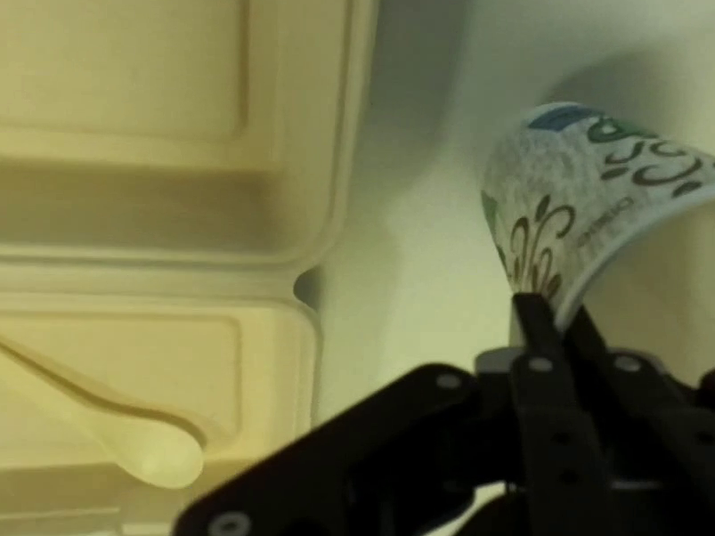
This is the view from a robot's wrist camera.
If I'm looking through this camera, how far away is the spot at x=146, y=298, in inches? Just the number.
9.7
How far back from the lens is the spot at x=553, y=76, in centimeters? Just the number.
25.4
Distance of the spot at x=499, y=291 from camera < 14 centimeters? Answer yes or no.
No
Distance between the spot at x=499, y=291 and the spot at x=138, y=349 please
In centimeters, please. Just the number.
16.4
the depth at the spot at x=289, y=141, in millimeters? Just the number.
249
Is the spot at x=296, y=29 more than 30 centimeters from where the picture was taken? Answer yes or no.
No
